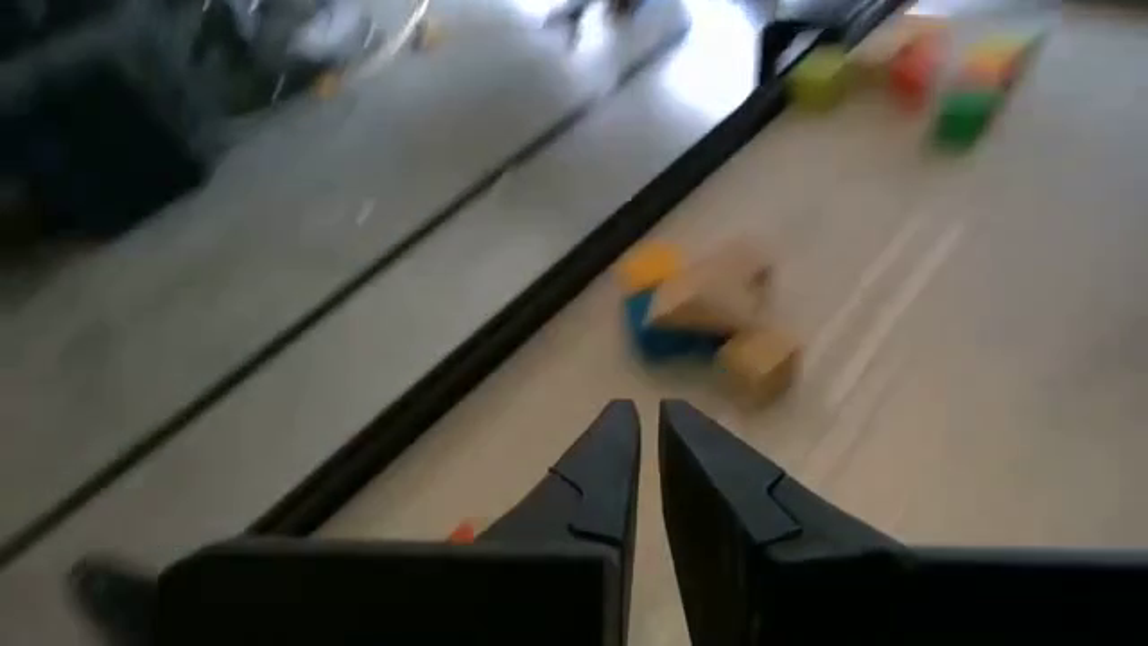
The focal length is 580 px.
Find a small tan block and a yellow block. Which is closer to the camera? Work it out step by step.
Small tan block: pixel (759, 357), depth ≈ 29.8 cm
Yellow block: pixel (652, 262), depth ≈ 34.9 cm
Compare the depths: 29.8 < 34.9
Closer to the camera: small tan block
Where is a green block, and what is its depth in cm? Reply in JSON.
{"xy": [971, 104], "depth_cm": 39.2}
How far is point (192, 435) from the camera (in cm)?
133.3
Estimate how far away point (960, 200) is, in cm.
37.5
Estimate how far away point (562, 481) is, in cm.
7.2
